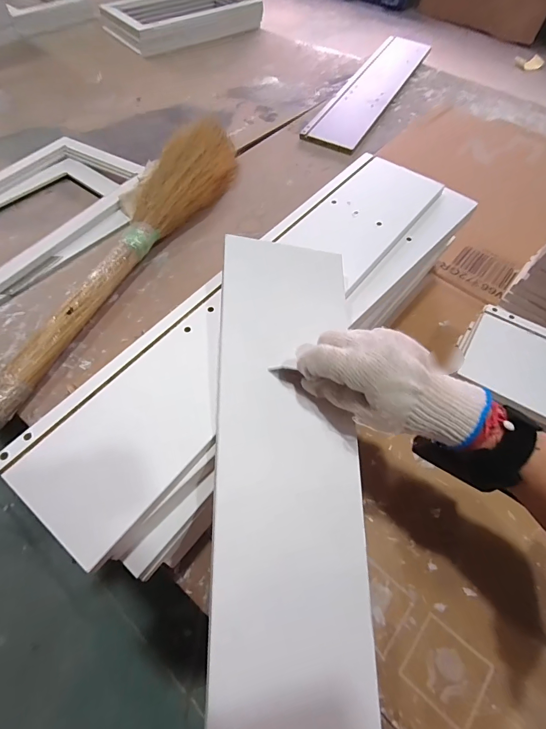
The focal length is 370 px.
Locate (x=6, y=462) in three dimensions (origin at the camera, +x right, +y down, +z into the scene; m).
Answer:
(-0.204, 0.074, 0.284)

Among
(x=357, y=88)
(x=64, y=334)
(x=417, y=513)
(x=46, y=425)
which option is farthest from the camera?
(x=357, y=88)

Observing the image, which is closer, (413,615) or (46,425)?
(46,425)

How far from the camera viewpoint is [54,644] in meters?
0.997

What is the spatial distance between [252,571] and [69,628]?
1.083 meters

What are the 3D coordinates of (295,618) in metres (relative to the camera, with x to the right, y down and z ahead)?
(0.016, 0.186, 0.272)

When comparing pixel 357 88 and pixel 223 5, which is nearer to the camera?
pixel 357 88

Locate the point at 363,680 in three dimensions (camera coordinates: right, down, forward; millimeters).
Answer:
(65, 224, 264)

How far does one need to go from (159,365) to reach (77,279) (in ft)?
1.086

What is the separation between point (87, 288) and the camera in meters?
0.502

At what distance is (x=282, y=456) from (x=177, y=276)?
0.377 m

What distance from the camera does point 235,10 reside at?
113.7 centimetres

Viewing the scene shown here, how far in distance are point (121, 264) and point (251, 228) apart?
0.235m

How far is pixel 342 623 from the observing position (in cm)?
27.5

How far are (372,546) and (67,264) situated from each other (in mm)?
588

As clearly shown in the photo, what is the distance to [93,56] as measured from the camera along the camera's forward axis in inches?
39.78

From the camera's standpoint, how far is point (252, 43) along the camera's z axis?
41.56 inches

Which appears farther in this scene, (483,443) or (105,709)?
(105,709)

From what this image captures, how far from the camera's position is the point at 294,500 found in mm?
299

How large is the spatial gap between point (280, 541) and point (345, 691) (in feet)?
0.350

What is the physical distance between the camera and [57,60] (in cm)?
100.7

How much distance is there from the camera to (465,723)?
30.9 cm

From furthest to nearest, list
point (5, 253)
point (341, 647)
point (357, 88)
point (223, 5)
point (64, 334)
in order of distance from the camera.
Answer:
point (223, 5) > point (357, 88) > point (5, 253) > point (64, 334) > point (341, 647)
